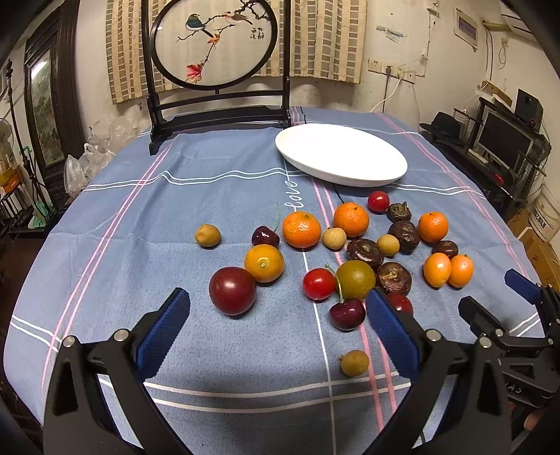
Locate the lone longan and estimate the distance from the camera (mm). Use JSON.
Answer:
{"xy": [354, 363], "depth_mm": 130}

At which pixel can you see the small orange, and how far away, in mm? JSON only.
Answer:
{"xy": [263, 263], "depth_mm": 183}

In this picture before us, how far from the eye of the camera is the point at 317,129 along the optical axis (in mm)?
450

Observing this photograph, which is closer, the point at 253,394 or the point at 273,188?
the point at 253,394

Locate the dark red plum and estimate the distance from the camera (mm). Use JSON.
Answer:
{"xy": [232, 295], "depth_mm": 161}

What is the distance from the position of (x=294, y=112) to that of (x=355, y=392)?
0.685 m

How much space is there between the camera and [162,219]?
0.864ft

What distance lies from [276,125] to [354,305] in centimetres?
52.0

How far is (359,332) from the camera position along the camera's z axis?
0.164 meters

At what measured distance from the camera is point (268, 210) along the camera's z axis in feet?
0.922

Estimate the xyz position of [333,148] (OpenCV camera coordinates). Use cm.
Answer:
(11.9, -17.1, 41.9)

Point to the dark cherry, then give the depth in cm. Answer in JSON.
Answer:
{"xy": [347, 314], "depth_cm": 15.6}

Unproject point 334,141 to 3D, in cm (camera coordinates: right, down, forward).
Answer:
(12.9, -19.7, 44.2)

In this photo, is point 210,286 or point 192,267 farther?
point 192,267

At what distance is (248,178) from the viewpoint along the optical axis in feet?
1.101

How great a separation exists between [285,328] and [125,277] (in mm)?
180

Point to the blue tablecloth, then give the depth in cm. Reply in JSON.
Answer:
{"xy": [175, 217], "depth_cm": 26.8}

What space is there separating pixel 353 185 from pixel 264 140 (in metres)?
0.254

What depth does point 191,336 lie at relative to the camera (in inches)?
6.32

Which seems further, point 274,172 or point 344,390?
point 274,172

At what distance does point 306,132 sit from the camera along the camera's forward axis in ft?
1.450

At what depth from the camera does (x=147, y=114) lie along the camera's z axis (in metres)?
1.011
